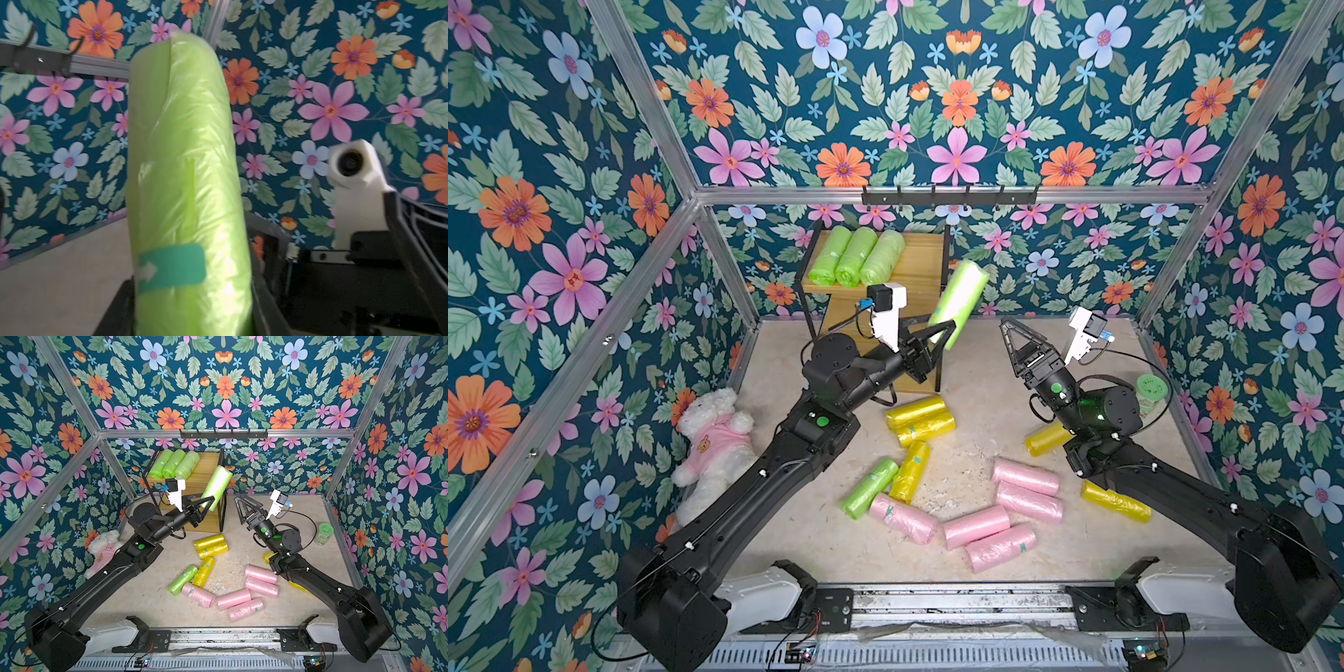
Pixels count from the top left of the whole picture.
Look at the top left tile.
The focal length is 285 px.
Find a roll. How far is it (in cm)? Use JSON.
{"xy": [185, 162], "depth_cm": 8.5}
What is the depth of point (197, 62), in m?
0.101
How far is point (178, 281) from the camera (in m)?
0.072
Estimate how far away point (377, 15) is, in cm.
61.0
